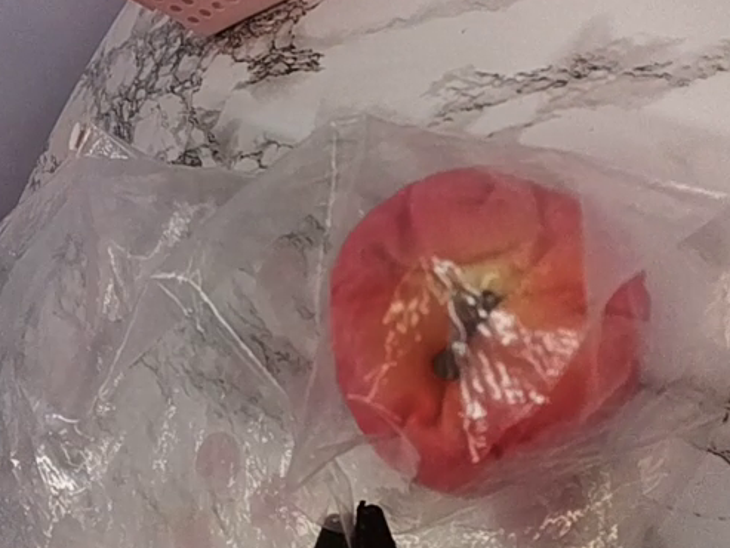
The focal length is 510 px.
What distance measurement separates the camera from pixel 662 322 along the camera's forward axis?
0.113 meters

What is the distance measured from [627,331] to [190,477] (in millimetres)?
182

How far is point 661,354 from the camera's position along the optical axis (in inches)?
4.38

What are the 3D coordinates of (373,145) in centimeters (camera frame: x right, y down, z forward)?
(0.4, -4.9, 19.2)

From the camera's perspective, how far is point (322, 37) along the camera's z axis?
24.4cm

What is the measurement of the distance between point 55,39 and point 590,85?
762mm

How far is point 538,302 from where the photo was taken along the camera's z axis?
9.6 cm

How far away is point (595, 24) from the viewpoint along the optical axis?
5.87 inches

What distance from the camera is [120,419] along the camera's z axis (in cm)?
24.0

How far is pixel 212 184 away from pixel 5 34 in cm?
60.9

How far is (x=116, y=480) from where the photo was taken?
0.229 m

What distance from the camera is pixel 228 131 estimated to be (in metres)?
0.268

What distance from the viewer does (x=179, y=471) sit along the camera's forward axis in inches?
8.03

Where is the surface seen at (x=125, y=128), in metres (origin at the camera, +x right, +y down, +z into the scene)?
(-0.200, -0.123, 0.384)

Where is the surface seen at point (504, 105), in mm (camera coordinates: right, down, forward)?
(48, -57, 163)

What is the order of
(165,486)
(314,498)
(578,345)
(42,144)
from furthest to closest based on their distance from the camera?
(42,144) → (165,486) → (314,498) → (578,345)

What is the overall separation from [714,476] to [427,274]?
3.31 inches

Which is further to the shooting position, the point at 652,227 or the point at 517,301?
the point at 652,227

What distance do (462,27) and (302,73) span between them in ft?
0.298

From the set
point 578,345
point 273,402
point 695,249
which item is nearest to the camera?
point 578,345

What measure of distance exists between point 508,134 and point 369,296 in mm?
83

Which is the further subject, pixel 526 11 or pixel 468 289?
pixel 526 11

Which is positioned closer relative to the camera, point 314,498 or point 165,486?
point 314,498
